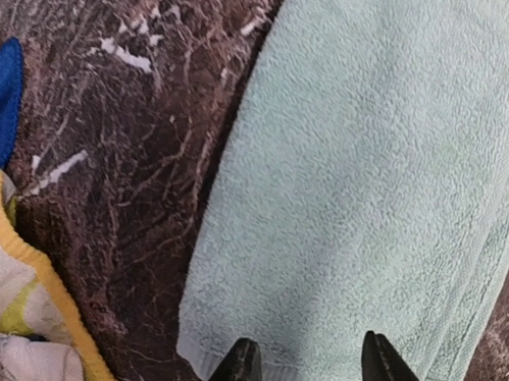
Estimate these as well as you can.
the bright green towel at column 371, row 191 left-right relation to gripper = right
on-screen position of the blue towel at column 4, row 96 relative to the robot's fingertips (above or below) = above
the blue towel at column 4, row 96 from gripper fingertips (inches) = 8.6
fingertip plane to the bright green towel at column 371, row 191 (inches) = 2.4
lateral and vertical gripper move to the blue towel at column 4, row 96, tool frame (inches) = 7.3 left / 2.5 up
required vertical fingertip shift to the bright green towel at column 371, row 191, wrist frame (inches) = 0.8 up
